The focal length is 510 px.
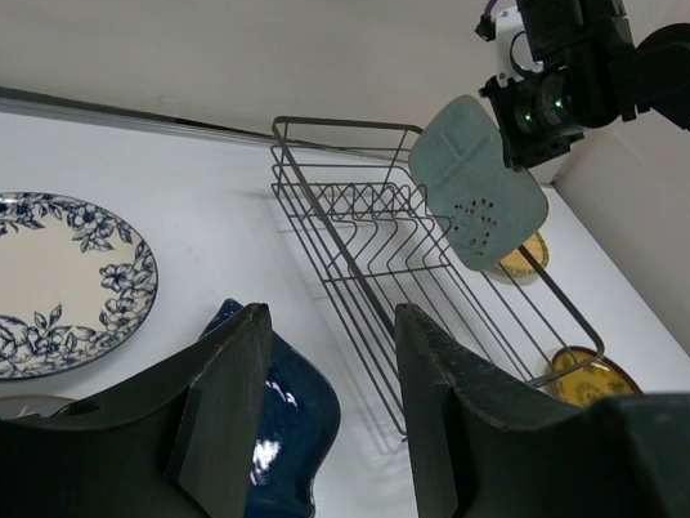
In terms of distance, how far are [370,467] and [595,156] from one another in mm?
819

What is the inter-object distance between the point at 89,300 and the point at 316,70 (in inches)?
17.96

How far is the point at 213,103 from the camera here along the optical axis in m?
0.728

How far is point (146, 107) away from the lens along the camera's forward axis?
0.702 metres

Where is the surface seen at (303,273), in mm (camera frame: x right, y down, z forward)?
(-50, 18, 602)

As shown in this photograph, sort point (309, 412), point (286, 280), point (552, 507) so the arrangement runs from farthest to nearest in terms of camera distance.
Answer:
point (286, 280) > point (309, 412) > point (552, 507)

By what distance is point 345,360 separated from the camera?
1.761ft

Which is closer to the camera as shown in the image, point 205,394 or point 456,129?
point 205,394

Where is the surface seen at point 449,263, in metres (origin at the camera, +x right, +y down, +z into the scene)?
(0.150, 0.006, 0.720)

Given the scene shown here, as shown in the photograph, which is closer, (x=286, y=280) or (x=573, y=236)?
(x=286, y=280)

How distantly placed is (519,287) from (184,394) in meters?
0.695

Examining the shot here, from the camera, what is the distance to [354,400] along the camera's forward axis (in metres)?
0.506

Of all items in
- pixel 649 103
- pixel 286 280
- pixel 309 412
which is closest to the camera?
pixel 649 103

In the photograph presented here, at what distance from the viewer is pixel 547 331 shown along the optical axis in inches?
27.29

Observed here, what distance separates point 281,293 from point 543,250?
0.459m

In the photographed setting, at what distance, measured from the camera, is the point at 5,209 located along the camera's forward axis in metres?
0.494

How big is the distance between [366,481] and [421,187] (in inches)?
14.42

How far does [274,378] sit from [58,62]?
1.612 ft

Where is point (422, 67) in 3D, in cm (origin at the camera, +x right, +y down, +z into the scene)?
(12.2, -30.0, 78.4)

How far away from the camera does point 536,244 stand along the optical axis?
2.653 feet

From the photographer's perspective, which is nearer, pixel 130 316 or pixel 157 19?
pixel 130 316

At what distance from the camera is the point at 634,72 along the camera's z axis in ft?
1.190

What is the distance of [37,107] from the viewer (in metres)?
0.632
